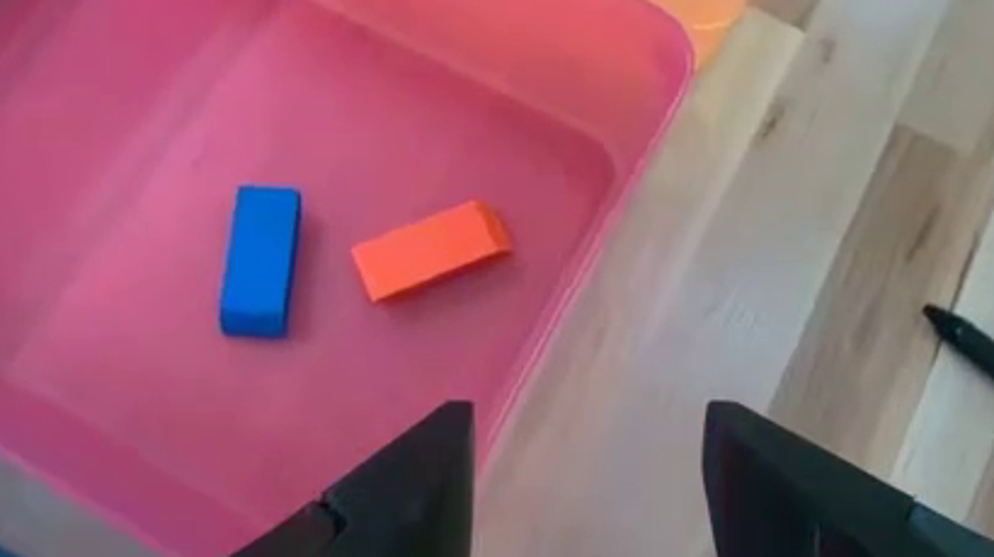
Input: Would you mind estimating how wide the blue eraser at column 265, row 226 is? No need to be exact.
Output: 2 centimetres
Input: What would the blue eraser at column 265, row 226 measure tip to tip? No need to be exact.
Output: 5 centimetres
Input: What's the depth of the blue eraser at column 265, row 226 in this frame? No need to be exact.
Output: 26 centimetres
